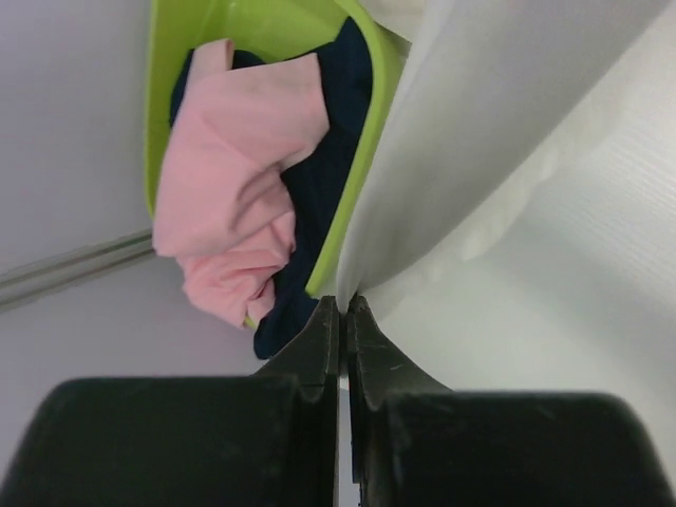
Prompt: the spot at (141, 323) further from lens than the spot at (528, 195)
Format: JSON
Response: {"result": true}

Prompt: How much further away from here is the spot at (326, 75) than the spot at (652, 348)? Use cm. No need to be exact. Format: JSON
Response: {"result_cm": 6}

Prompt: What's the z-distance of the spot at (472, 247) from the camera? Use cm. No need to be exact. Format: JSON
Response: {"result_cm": 37}

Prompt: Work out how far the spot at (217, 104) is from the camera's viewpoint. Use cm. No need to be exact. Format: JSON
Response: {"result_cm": 38}

